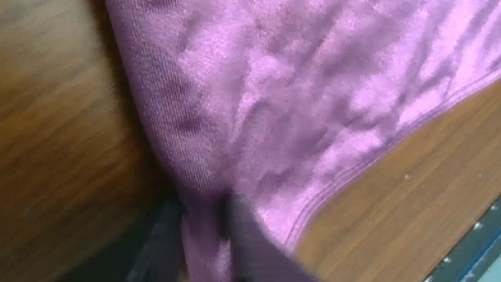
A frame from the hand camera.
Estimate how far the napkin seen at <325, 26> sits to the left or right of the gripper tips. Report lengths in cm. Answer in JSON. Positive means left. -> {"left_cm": -3.8}
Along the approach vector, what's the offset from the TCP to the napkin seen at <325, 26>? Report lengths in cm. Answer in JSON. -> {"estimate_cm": 4.6}
